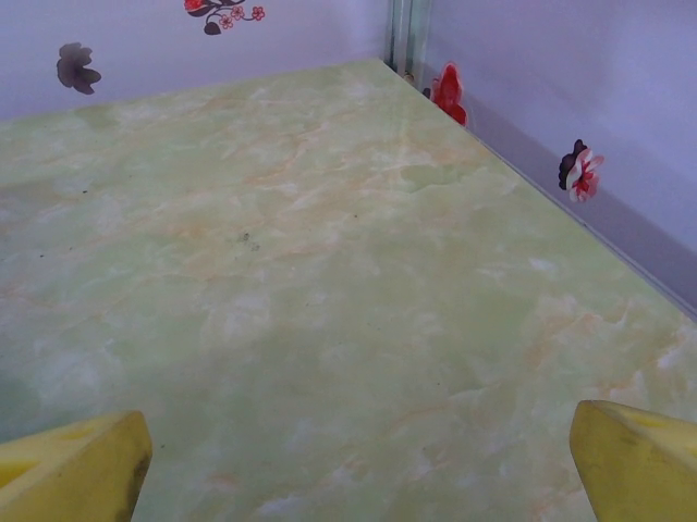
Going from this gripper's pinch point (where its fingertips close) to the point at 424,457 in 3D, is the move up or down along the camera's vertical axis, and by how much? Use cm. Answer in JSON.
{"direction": "down", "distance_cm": 3.8}

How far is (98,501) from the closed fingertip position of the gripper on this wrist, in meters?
0.05

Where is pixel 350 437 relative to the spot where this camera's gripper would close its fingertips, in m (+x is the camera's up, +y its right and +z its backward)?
(-0.033, -0.002, -0.073)

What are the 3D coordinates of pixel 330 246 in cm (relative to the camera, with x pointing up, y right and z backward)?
(0.9, -1.2, -24.1)

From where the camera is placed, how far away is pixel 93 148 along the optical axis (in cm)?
31.5

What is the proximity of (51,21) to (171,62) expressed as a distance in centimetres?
9.1

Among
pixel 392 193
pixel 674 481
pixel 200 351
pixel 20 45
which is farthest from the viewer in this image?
pixel 20 45

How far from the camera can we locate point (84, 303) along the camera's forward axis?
0.696 ft

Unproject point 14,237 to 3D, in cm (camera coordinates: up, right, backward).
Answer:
(1.4, -19.8, -24.7)

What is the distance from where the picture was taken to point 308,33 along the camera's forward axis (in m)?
0.42

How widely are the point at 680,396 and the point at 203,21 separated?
43.5 cm

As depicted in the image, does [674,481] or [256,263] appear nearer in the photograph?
[674,481]

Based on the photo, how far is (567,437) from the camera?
165mm

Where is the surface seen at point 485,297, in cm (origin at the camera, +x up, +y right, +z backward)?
(-1.8, 6.8, -21.4)

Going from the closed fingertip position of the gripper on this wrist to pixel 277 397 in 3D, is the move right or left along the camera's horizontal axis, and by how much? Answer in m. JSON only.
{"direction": "left", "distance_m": 0.033}

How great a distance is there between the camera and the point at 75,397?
0.18m

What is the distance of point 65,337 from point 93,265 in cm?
4.7

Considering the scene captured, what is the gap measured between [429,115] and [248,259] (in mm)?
204

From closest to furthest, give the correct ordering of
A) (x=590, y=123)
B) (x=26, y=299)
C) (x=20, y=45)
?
(x=26, y=299) → (x=590, y=123) → (x=20, y=45)

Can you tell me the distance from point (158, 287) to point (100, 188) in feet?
0.36

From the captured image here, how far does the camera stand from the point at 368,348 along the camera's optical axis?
0.636 ft

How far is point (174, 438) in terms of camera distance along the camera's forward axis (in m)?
0.17

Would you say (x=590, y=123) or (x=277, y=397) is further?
(x=590, y=123)

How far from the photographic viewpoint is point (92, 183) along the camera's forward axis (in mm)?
284

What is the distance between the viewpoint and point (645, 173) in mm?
274

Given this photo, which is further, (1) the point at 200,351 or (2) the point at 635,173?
(2) the point at 635,173

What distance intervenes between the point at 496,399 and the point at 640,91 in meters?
0.22
